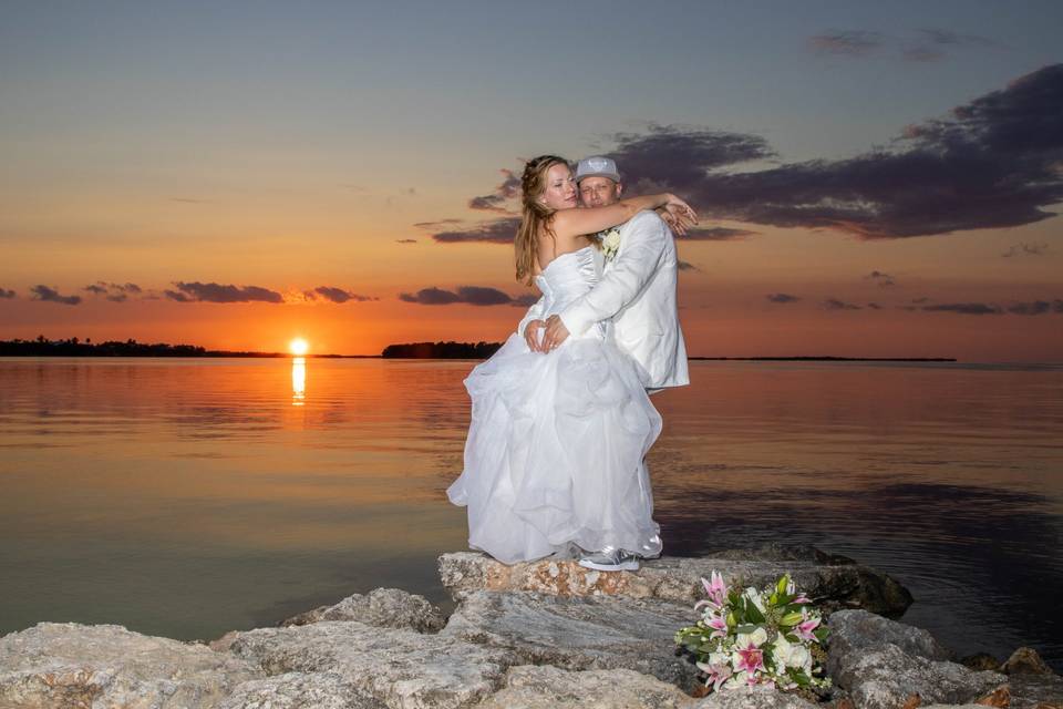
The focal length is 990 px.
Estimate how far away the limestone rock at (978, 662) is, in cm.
705.5
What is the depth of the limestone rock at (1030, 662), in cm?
671.5
